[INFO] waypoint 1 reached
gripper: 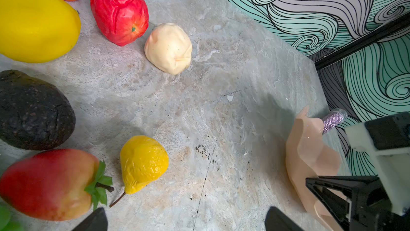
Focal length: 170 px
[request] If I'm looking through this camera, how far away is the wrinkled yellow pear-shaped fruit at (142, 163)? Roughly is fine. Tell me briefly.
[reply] It's about 17 cm away.
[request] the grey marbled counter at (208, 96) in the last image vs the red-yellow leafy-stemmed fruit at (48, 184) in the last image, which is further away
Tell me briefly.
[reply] The grey marbled counter, by depth.
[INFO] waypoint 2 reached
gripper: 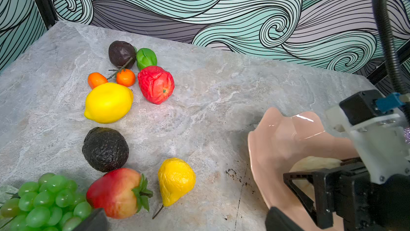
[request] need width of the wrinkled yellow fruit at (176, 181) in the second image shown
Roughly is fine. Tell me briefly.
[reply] Somewhere near 5 cm.
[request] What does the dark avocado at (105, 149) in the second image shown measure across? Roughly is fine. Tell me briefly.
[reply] The dark avocado at (105, 149) in the second image shown: about 6 cm.
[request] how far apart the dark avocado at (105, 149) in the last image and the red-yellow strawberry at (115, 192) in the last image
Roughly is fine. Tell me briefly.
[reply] 6 cm or so.
